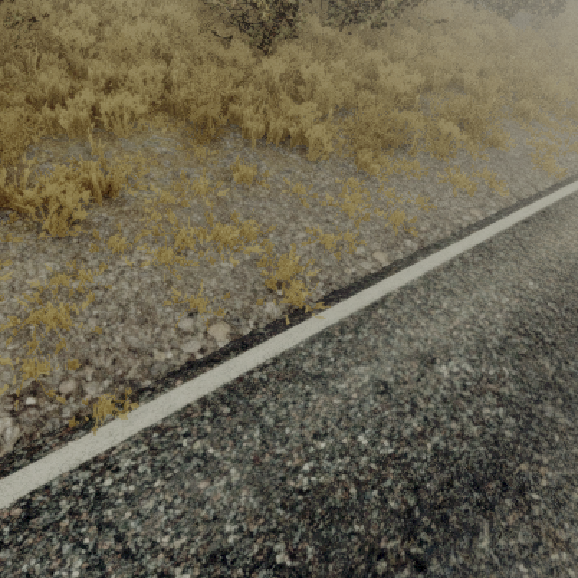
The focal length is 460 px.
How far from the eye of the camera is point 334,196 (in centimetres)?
619

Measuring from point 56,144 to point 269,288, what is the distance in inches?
120

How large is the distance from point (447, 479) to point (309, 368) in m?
1.39

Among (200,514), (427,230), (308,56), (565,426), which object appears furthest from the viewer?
(308,56)

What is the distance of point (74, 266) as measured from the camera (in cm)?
426

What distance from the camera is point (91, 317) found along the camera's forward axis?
4.06 meters

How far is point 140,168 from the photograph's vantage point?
534 cm

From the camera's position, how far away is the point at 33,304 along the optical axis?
397cm

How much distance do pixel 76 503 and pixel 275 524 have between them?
1274 mm

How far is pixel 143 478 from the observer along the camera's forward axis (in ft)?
10.8

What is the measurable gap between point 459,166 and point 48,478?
7.11 metres

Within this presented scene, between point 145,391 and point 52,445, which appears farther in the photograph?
point 145,391

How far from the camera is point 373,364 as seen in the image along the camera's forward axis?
174 inches

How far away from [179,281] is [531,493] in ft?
11.8

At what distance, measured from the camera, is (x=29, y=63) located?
5999 mm

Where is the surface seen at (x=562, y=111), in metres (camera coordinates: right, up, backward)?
(6.91, 4.49, -10.94)

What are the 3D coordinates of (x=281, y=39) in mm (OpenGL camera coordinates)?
(-167, 5265, -9039)

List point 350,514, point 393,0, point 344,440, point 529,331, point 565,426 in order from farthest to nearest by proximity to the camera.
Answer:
point 393,0, point 529,331, point 565,426, point 344,440, point 350,514

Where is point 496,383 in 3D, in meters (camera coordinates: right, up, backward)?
(2.06, -0.90, -4.70)

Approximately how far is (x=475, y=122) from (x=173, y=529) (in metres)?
8.31

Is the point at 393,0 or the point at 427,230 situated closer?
the point at 427,230

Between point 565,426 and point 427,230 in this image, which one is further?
point 427,230

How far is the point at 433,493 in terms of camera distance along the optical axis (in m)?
3.80
